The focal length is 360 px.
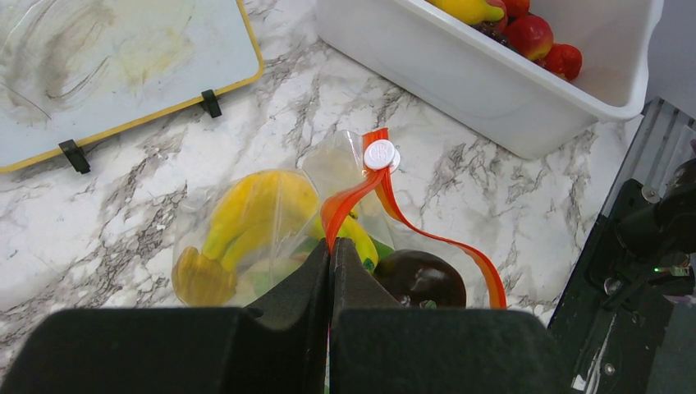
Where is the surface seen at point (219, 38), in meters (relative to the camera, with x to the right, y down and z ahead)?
(-0.151, -0.186, 0.404)

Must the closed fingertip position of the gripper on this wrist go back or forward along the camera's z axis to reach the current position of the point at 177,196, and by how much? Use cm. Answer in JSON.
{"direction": "forward", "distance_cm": 23.7}

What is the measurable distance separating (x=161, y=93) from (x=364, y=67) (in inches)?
10.69

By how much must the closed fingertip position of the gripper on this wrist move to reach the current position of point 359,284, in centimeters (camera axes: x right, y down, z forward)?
(0.9, 0.3, -5.6)

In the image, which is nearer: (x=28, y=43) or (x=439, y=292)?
(x=439, y=292)

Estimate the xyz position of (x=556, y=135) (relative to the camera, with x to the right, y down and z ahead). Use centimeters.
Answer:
(24.9, -8.0, 43.0)

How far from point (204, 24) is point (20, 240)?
0.286 meters

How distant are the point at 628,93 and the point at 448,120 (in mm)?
205

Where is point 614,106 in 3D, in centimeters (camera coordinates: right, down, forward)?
(29.5, -10.7, 39.5)

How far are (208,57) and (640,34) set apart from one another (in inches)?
20.92

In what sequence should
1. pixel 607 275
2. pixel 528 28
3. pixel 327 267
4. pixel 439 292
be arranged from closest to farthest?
pixel 327 267 → pixel 439 292 → pixel 607 275 → pixel 528 28

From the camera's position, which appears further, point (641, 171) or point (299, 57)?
point (641, 171)

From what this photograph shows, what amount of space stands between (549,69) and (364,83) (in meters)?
0.296

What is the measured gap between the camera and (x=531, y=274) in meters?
0.434

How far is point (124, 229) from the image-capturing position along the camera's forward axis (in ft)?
1.184

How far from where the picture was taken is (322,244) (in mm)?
134

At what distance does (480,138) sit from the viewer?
506mm

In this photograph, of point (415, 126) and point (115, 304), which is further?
point (415, 126)

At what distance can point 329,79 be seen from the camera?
495 millimetres

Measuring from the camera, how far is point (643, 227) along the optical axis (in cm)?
43.6

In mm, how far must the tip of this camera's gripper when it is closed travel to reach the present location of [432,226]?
305

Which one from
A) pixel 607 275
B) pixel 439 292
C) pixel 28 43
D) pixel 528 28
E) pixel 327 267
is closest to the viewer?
pixel 327 267

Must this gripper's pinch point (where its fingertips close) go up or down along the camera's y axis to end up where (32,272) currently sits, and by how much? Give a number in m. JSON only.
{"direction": "down", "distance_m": 0.048}

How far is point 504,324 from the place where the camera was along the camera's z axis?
0.108ft

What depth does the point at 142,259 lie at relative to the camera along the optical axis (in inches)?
13.89

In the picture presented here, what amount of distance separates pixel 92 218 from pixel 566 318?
1.760ft

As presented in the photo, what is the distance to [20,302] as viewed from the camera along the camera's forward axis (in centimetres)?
31.8
